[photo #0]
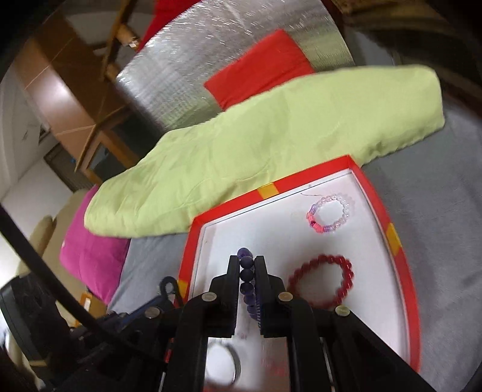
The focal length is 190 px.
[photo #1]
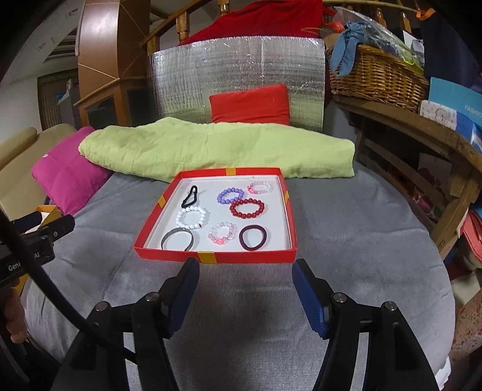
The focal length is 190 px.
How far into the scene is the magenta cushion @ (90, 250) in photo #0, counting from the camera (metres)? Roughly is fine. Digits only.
0.43

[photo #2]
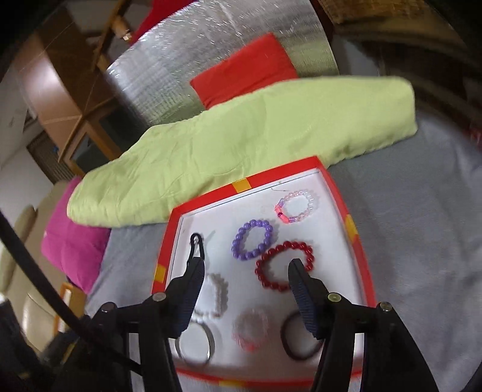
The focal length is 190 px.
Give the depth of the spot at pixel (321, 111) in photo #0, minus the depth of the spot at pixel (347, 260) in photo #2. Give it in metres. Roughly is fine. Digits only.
0.06

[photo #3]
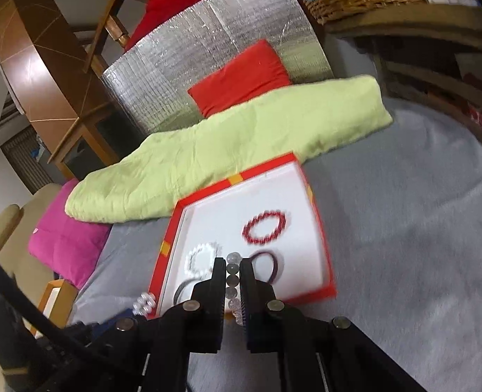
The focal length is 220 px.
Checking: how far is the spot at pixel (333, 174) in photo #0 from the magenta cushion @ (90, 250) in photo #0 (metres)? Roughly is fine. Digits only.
0.66

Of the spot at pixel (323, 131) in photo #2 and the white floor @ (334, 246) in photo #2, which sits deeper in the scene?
spot at pixel (323, 131) in photo #2

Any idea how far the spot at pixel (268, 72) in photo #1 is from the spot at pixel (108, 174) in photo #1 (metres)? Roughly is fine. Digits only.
0.89

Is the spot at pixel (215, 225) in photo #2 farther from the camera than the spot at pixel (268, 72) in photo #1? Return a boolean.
false

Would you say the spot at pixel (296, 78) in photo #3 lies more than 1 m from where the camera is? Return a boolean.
false

